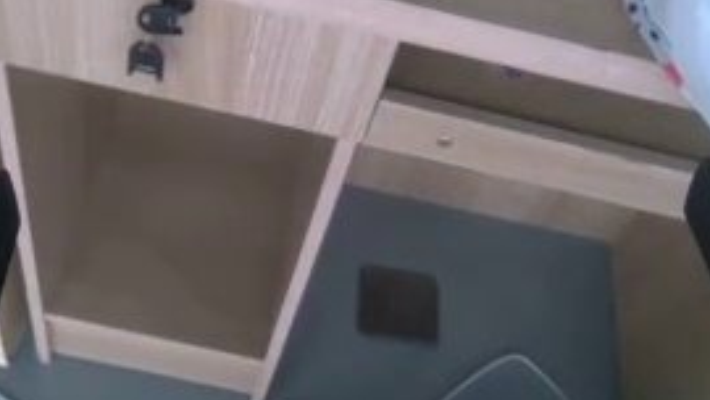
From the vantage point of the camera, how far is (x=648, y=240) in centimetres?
127.1

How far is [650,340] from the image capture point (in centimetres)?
118.7

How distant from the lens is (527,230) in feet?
4.48

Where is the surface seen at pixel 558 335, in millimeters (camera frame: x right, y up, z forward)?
(286, -196, 1267)

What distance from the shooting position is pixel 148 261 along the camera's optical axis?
3.374 ft

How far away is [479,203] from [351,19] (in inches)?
33.13

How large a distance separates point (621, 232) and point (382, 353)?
42.9 cm

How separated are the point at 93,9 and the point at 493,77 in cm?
28.4

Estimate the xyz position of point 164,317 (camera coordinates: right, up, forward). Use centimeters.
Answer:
(-22.7, -13.8, 99.3)

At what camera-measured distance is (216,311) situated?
1.01 metres

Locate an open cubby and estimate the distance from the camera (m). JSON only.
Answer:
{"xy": [177, 230], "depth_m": 1.063}

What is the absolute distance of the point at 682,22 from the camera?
49.8 cm

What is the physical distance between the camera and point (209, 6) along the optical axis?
0.55 meters

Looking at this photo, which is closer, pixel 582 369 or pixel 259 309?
pixel 259 309

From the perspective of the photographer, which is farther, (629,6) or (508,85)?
(508,85)

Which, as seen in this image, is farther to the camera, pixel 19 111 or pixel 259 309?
pixel 259 309

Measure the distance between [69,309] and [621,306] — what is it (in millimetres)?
777

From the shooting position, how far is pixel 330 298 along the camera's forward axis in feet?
3.98
